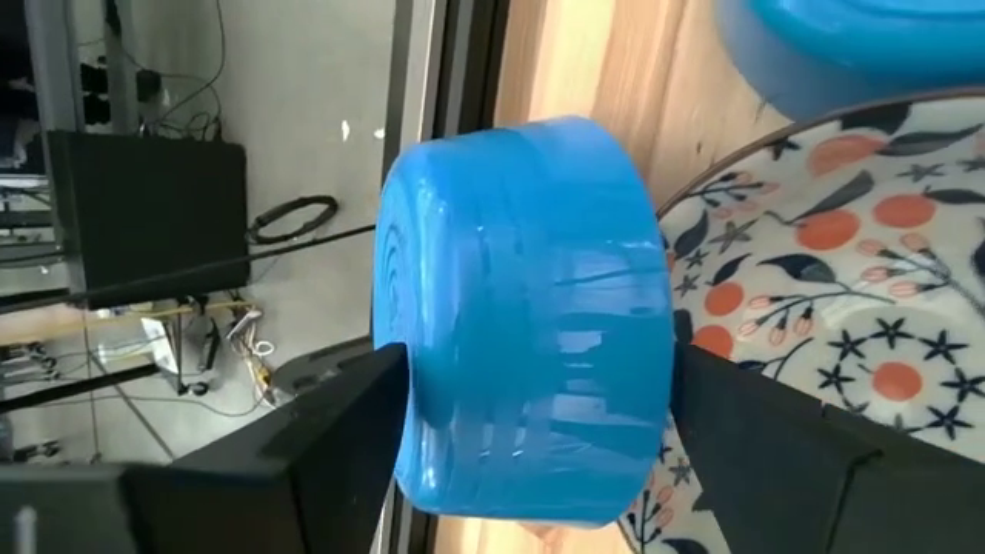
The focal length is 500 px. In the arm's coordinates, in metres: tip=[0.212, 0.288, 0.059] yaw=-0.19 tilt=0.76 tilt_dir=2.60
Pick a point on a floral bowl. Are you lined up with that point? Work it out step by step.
Floral bowl: pixel (831, 308)
Where the gripper would land if it went straight down: (542, 368)
Gap right in the image ≈ 0.045 m
Gap up in the image ≈ 0.011 m
Image right, in the arm's axes = (cos(yaw), sin(yaw)) = (cos(-0.19), sin(-0.19)) = (0.982, -0.189)
Image up, in the arm's axes = (-sin(yaw), cos(yaw)) = (0.189, 0.982)
Move = gap right * image right + gap up * image up = 0.045 * (0.982, -0.189) + 0.011 * (0.189, 0.982) = (0.046, 0.002) m
Goal = tip + move = (0.212, 0.288) + (0.046, 0.002) = (0.258, 0.290) m
Length of the move = sqrt(0.046^2 + 0.002^2) = 0.046 m
Lined up (within 0.02 m)? 0.046 >= 0.02, so no
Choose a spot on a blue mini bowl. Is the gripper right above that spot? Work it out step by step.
Blue mini bowl: pixel (522, 316)
Where the gripper would land if it went straight down: (542, 368)
Gap right in the image ≈ 0.007 m, ignoring height (the point only appears left of the landing spot because of the viewpoint)
Gap up in the image ≈ 0.015 m
Image right, in the arm's axes = (cos(yaw), sin(yaw)) = (cos(-0.19), sin(-0.19)) = (0.982, -0.189)
Image up, in the arm's axes = (-sin(yaw), cos(yaw)) = (0.189, 0.982)
Move = gap right * image right + gap up * image up = 0.007 * (0.982, -0.189) + 0.015 * (0.189, 0.982) = (0.010, 0.013) m
Goal = tip + move = (0.212, 0.288) + (0.010, 0.013) = (0.222, 0.301) m
Length of the move = sqrt(0.010^2 + 0.013^2) = 0.016 m
Lined up (within 0.02 m)? 0.016 < 0.02, so yes
